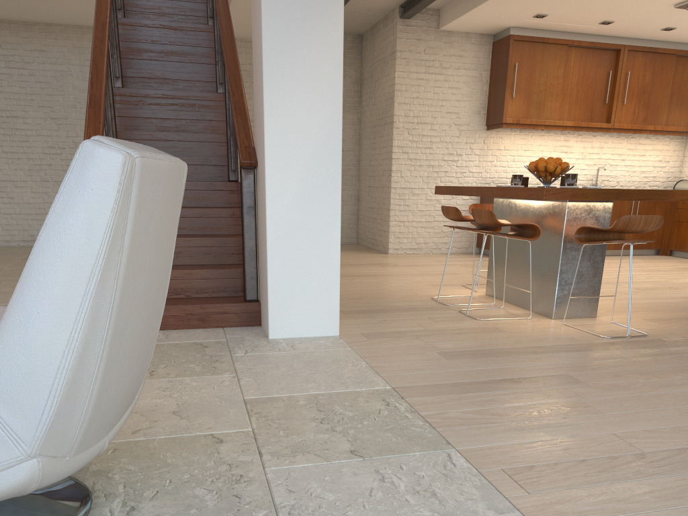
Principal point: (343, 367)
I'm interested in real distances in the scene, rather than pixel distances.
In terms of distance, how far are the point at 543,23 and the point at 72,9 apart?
566cm

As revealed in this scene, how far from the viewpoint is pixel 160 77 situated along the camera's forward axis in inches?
209

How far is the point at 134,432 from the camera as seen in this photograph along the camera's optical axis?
2.23 meters

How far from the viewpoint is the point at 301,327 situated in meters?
3.63

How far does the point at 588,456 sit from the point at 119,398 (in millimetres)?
1584

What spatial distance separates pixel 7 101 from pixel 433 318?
6974 millimetres

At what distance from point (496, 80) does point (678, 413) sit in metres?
6.44

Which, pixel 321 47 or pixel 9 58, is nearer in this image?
pixel 321 47

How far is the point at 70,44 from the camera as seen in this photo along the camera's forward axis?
7.76 metres

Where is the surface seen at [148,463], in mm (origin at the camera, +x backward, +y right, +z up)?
(-1986, -664, -326)

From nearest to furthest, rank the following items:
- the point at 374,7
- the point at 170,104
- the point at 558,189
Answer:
the point at 558,189, the point at 170,104, the point at 374,7

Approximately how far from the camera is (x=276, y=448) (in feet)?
6.94

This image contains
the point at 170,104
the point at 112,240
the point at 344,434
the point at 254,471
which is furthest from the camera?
the point at 170,104

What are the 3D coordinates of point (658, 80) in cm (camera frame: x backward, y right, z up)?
(-794, 426, 389)

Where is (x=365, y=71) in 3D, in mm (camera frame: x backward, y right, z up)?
(-8623, 312, 4352)

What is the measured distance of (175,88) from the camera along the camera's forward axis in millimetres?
5366

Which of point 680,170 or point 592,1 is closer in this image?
point 592,1

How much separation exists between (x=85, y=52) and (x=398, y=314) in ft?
21.2

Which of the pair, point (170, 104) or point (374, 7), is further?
point (374, 7)

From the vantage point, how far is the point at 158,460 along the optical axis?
201 cm

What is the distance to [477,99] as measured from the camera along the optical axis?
308 inches

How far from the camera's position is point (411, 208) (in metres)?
8.02

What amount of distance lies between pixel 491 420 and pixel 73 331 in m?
1.70
